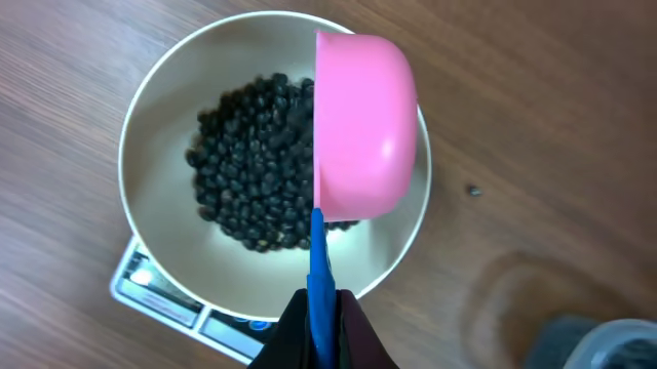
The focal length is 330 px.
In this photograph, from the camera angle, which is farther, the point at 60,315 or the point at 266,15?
the point at 60,315

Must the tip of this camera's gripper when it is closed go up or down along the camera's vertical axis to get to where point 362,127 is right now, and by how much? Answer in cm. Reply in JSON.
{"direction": "up", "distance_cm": 5.5}

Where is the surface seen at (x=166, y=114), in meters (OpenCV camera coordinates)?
(-0.095, -0.042, 0.198)

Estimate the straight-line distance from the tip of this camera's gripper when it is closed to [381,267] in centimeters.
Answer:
10.1

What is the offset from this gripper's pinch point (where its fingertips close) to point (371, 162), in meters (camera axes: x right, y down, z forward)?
(0.017, -0.042, 0.024)

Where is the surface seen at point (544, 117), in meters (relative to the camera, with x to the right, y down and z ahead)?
(0.197, -0.060, 0.297)

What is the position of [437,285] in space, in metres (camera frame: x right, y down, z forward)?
(0.099, 0.090, 0.293)

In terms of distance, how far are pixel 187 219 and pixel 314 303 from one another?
16.9 cm

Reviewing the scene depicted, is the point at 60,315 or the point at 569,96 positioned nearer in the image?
the point at 60,315

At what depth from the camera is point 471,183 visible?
29.4 cm

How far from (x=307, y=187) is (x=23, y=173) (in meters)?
0.238

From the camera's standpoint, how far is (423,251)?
0.292m

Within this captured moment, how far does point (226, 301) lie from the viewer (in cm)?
18.4

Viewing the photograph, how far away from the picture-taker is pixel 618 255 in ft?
0.996

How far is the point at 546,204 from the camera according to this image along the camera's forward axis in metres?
0.298

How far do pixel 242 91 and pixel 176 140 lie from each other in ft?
0.182

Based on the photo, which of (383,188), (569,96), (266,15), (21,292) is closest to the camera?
(383,188)

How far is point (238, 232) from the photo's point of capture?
9.11 inches

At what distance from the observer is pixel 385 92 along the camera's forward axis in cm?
11.8

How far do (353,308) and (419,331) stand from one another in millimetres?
248

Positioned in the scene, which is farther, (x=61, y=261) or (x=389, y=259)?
(x=61, y=261)

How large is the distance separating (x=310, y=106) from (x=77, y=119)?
19.8 cm

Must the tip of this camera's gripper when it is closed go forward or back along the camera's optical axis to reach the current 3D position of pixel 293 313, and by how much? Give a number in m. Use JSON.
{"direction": "back", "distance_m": 0.018}

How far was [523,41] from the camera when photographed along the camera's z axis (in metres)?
0.295

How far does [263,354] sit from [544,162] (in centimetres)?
32.0

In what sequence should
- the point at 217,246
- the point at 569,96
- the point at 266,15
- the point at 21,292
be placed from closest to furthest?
the point at 266,15 < the point at 217,246 < the point at 21,292 < the point at 569,96

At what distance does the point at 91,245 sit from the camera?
27.4cm
